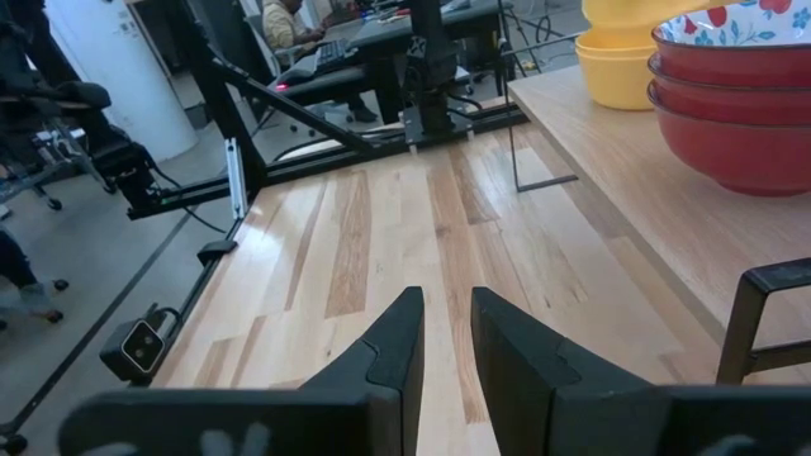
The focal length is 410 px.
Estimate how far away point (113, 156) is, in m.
0.740
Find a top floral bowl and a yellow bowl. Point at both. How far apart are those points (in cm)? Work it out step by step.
Top floral bowl: pixel (762, 58), depth: about 16.1 cm
Yellow bowl: pixel (617, 76), depth: about 32.3 cm
Gap across the image: about 6.0 cm
Depth gap = 32.3 - 16.1 = 16.2 cm
Total distance = sqrt(gap across the image^2 + depth gap^2) = sqrt(6.0^2 + 16.2^2) = 17.3 cm
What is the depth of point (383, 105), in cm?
121.2
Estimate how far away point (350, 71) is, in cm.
119.1
